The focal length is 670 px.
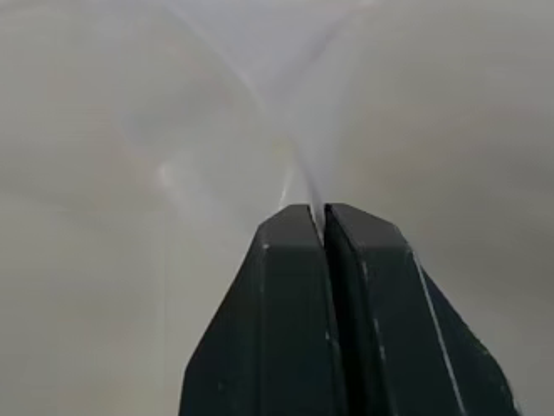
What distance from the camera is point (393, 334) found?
64mm

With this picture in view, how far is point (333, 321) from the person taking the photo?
0.07m

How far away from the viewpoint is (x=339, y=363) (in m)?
0.06

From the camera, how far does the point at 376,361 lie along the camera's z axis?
6.2 cm

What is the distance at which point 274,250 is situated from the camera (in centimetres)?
7.4

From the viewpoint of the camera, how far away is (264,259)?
73 mm

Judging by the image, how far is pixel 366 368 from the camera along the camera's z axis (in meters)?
0.06

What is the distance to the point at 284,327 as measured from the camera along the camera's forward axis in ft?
0.21

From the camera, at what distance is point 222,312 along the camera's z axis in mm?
69
